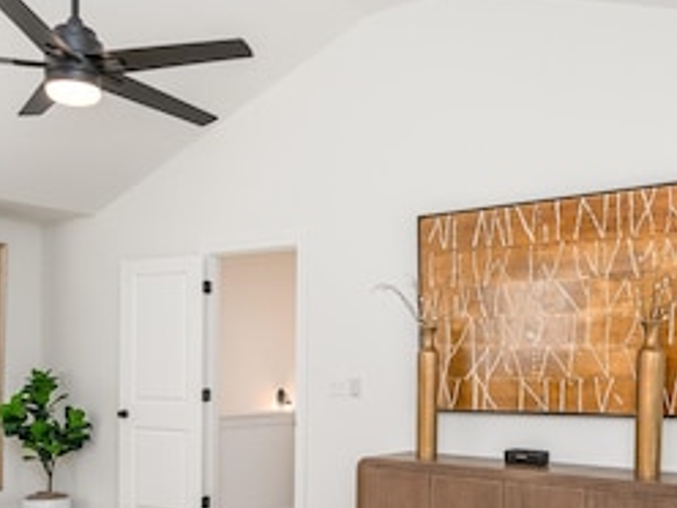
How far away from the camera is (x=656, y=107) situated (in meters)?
3.91

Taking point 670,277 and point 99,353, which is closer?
point 670,277

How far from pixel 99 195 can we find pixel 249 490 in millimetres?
2429

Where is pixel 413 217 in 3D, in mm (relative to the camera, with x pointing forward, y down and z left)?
(4582, -184, -415)

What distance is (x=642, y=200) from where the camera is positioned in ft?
12.6

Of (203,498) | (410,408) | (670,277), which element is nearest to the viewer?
(670,277)

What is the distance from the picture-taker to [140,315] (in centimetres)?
571

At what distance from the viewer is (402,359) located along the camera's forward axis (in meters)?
4.50

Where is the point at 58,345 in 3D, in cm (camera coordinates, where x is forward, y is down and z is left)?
(633, 75, 223)

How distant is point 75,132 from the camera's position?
511cm

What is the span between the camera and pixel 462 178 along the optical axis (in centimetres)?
444

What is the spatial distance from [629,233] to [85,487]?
4363 mm

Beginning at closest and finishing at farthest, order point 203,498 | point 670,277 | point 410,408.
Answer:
point 670,277 → point 410,408 → point 203,498

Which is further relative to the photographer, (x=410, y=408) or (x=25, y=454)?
(x=25, y=454)

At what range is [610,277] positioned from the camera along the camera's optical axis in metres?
3.86

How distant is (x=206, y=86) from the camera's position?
499 cm

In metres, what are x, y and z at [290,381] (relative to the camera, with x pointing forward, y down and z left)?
(6.92, 1.12, 0.42)

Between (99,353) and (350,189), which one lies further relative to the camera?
(99,353)

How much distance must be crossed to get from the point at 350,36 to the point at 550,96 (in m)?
1.34

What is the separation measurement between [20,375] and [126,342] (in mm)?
1111

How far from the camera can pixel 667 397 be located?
145 inches

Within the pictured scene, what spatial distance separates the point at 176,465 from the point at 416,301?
2161 mm

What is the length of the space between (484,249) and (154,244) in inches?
101
